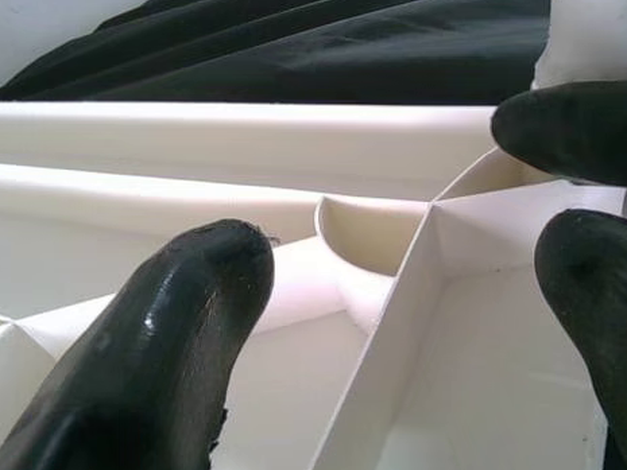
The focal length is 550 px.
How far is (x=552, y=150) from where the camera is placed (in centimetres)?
12.8

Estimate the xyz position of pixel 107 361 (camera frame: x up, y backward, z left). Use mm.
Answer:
(-14, -62, 22)

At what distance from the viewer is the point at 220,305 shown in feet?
0.262

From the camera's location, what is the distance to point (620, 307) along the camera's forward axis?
0.233 ft

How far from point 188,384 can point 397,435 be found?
8.3 cm

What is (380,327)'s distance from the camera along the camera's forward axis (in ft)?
0.431

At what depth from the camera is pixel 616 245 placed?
0.074m

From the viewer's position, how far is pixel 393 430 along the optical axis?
0.446ft

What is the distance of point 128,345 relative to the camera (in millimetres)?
64

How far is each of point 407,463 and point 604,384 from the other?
64mm

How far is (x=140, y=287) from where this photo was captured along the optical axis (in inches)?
2.84

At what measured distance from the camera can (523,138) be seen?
136 millimetres

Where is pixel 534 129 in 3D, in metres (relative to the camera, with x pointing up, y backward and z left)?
(0.026, -0.131, -0.054)

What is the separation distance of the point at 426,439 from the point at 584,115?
8.3 cm

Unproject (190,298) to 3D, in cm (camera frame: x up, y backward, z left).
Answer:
(-0.8, -7.3, 1.5)
